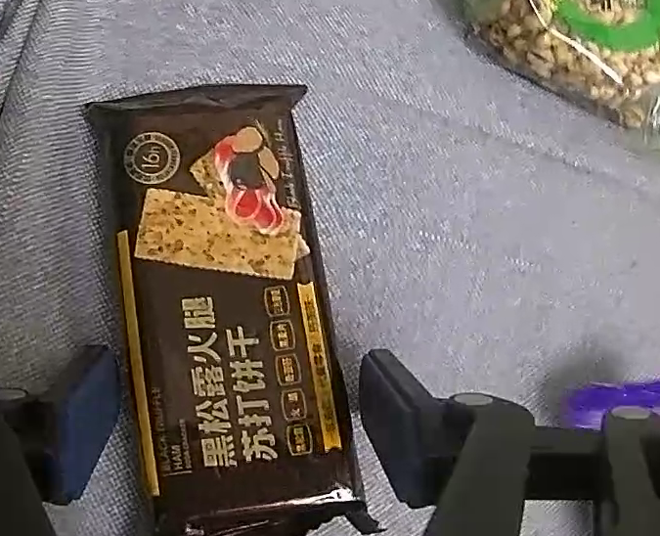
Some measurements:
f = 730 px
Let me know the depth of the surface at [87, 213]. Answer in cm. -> 17.0 centimetres
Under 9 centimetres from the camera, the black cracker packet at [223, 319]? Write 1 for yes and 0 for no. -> 0
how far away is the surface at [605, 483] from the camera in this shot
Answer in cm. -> 8.1 centimetres
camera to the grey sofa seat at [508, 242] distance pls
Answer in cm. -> 20.0 centimetres
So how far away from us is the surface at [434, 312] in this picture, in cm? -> 19.0 centimetres
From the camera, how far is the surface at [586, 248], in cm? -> 20.6 centimetres
